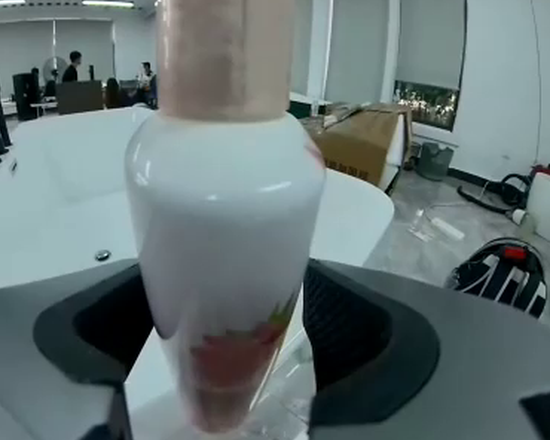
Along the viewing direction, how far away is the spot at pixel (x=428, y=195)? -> approximately 1.79 m
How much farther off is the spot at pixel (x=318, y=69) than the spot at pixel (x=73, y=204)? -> approximately 1.62 m
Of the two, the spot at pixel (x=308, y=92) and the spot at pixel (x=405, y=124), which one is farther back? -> the spot at pixel (x=308, y=92)
